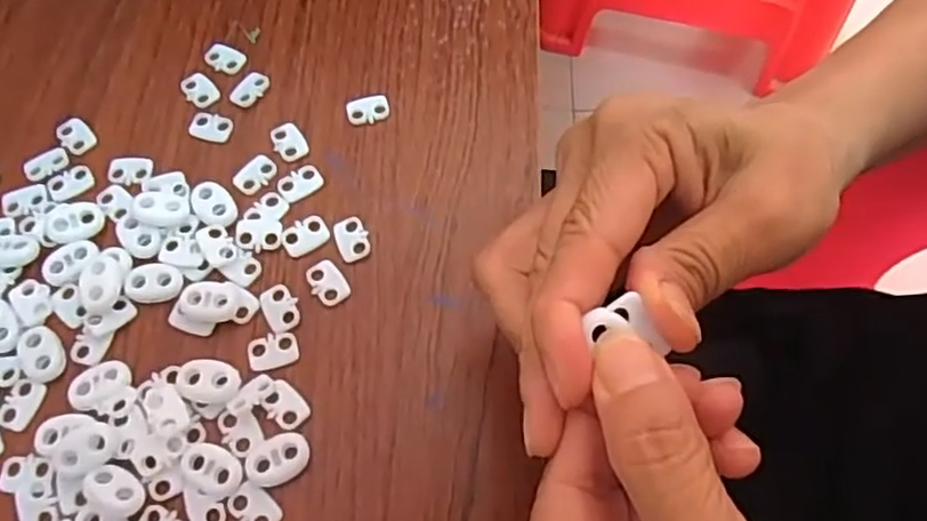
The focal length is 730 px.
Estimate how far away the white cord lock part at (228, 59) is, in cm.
34.2
